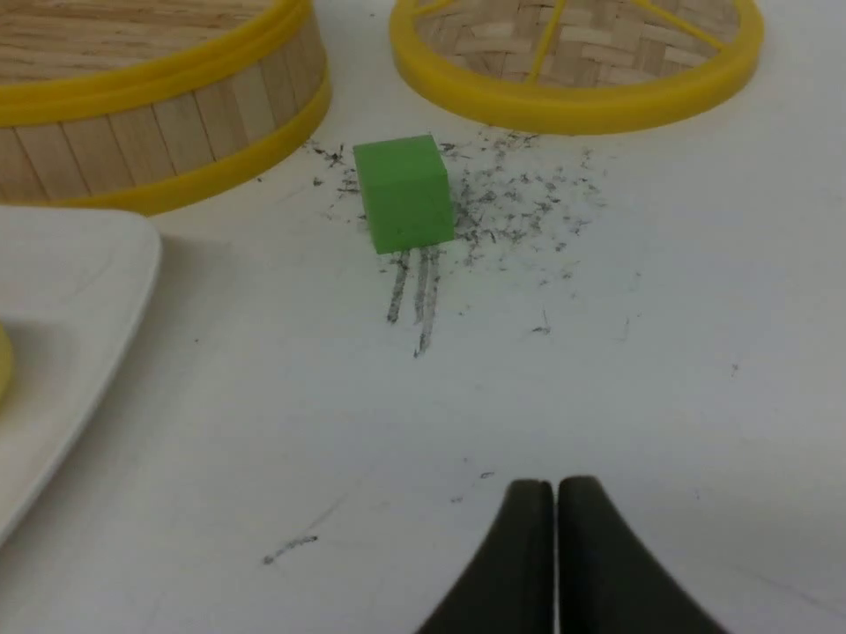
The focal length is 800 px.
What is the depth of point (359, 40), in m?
0.491
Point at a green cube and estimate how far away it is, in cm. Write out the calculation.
Position in the image: (403, 174)
Edge pixels: (396, 139), (415, 247)
Apparent size = sqrt((415 - 396)^2 + (247 - 139)^2) = 110 px
Real size ≈ 4.5 cm
Depth = focal length * real size / apparent size = 800 * 4.5 / 110 = 32.7 cm
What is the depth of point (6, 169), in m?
0.331
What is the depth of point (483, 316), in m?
0.310
